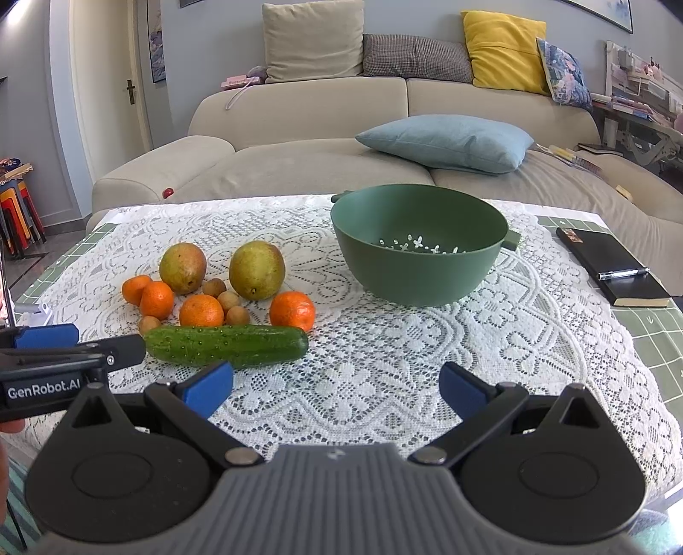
The point at (x=547, y=130) is less than 2400 millimetres from camera, true?
[A] No
[B] Yes
-> B
How far off is the point at (x=383, y=53) from whoever took this picture?
[A] 1097 millimetres
[B] 605 millimetres
-> A
Is the point at (x=360, y=62) in front of the point at (x=450, y=341), as seen from the camera?
[A] Yes
[B] No
-> B
